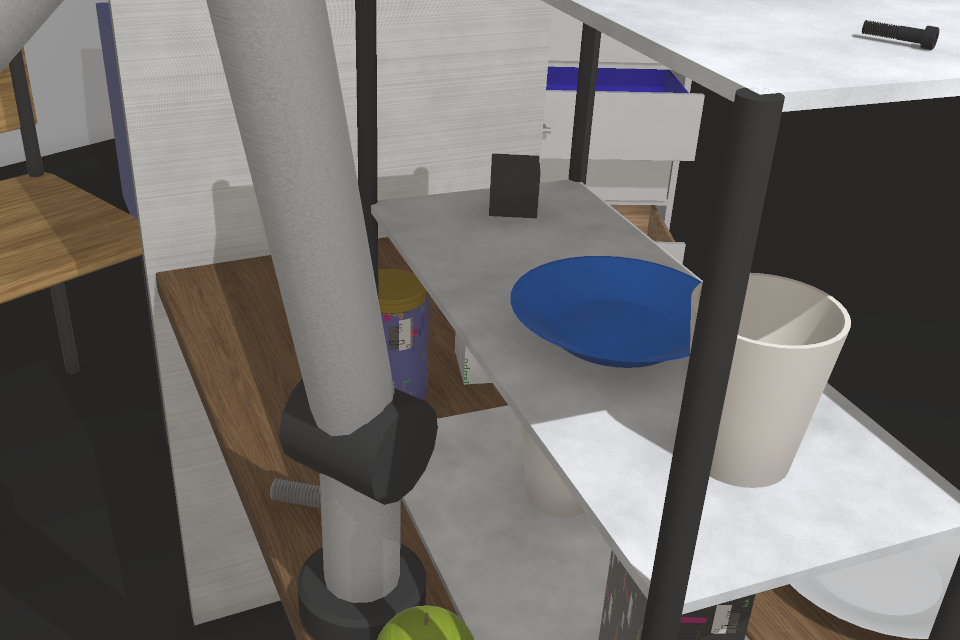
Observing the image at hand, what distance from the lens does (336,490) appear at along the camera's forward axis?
709 mm

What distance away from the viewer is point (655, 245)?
2.690ft

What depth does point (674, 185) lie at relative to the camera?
91.28 inches

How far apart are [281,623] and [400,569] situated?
0.896 m

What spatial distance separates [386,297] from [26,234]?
104.5 centimetres

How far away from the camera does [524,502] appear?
2.988 feet

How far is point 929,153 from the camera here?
3712 millimetres

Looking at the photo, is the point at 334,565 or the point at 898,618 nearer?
the point at 334,565

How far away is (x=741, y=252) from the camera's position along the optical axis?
36.8 centimetres

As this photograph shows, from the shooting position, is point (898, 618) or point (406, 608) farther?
point (898, 618)

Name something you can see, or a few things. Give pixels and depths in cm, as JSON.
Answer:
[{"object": "block", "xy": [514, 185], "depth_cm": 84.2}, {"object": "cup", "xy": [774, 376], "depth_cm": 50.3}]

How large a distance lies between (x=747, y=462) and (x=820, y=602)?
1.068 feet

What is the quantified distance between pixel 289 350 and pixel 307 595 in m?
0.419

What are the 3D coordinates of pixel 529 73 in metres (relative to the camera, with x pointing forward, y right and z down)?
(1.381, 0.068, -0.340)

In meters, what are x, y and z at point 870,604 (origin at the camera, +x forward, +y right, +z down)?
(0.823, 0.321, 0.234)

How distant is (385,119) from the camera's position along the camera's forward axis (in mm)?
1320

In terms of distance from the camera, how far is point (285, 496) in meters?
0.887

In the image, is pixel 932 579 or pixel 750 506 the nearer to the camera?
pixel 750 506
